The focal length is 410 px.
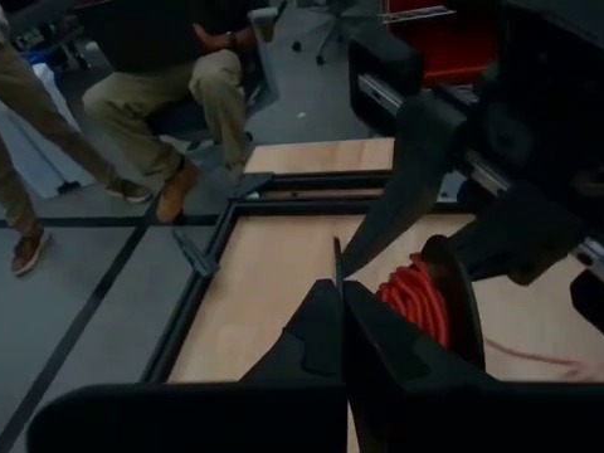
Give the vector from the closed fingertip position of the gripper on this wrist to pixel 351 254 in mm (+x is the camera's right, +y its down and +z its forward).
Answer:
(8, -9, 56)

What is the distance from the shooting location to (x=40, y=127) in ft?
5.681

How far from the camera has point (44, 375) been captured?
1.425m

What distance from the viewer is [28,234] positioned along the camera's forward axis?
1870 millimetres

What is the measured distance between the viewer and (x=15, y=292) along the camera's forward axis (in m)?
1.777

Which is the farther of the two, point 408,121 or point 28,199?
point 28,199

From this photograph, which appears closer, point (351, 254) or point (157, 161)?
point (351, 254)

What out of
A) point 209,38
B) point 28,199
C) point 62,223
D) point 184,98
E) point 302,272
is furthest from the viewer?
point 62,223

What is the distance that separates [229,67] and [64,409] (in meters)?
1.477

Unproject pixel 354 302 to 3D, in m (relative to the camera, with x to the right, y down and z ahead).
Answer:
(0.011, 0.017, 0.089)

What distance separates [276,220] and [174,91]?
1159mm

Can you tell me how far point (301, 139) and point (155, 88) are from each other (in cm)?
84.9

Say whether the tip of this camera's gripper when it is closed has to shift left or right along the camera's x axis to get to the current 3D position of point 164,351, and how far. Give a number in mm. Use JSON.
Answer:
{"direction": "left", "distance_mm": 163}

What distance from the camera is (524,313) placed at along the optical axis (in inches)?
16.01

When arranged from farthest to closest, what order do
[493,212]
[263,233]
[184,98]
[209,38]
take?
[184,98] > [209,38] > [263,233] > [493,212]

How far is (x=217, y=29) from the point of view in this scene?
154.9 centimetres

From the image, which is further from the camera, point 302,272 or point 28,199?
point 28,199

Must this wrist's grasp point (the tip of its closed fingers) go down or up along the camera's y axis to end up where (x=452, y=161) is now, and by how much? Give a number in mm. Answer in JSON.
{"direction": "up", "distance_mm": 48}

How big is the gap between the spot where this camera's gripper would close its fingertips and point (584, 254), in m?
0.109

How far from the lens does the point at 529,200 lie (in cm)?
14.9

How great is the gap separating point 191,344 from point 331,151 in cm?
37.5

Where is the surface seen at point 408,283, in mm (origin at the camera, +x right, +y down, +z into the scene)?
(39, 21, 148)

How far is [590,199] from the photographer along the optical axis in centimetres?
15.4

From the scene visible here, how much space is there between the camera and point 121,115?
4.767 ft

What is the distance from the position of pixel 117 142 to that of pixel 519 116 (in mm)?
1616

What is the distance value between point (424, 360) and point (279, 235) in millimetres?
503

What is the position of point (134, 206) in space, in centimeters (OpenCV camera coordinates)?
(-84.3, -9.7, 205.3)
